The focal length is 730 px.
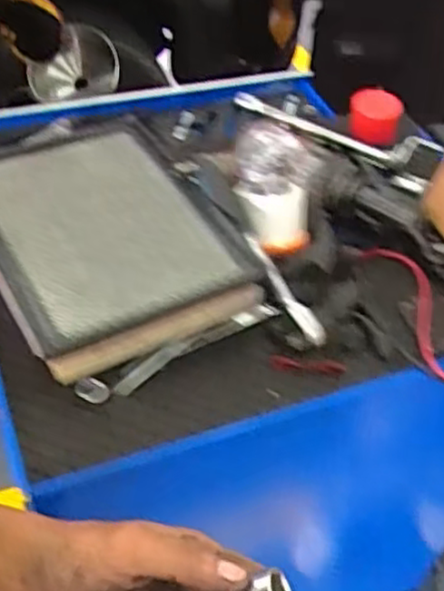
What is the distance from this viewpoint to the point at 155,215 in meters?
0.78

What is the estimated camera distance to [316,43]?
1.88 metres

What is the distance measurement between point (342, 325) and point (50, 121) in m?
0.61

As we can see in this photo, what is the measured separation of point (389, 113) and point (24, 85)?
0.78 metres

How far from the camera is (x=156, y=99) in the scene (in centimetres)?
119.5

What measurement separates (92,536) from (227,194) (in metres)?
0.49

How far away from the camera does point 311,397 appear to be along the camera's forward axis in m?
0.73

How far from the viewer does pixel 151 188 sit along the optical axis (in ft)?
2.67

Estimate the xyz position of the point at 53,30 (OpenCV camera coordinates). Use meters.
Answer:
(-0.327, -0.514, 1.433)

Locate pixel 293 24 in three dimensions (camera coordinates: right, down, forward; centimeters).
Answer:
(19.0, -71.6, 193.6)

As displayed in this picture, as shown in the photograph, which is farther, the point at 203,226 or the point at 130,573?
the point at 203,226

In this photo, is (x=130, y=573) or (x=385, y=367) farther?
(x=385, y=367)

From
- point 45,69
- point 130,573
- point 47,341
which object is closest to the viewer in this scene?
point 130,573

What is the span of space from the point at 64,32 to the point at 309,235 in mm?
832

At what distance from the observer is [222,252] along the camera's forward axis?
753 millimetres

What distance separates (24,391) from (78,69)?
95.0cm

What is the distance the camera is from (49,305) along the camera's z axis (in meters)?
0.69

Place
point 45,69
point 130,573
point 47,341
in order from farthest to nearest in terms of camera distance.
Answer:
point 45,69, point 47,341, point 130,573

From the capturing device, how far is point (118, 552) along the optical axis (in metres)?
0.37

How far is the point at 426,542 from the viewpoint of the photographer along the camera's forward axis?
4.892 feet

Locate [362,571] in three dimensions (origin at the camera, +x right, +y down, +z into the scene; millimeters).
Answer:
(281, 552, 1435)

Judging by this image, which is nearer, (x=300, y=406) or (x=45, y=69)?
(x=300, y=406)

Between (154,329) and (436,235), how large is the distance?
0.39 m
